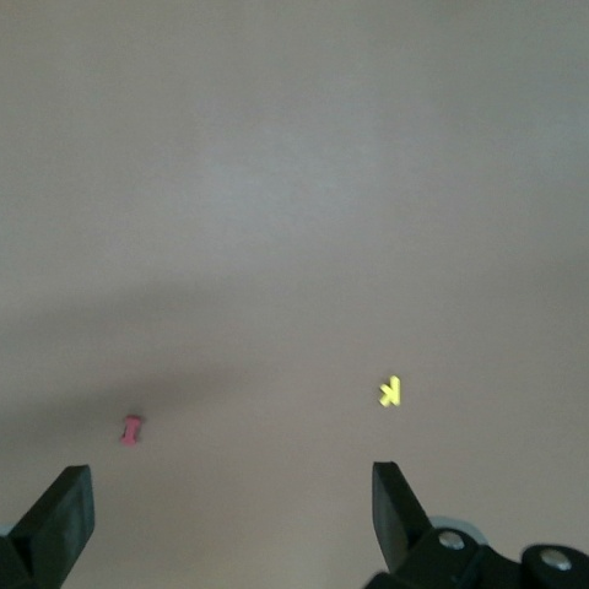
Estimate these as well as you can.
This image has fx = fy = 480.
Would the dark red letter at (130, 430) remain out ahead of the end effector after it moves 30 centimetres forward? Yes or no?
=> Yes.
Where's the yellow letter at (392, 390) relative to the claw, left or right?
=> Right.
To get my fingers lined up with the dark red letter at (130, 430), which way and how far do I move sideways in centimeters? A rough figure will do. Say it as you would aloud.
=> Fourteen centimetres to the left.
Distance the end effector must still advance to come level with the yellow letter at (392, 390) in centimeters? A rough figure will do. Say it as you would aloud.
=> Thirty-nine centimetres.
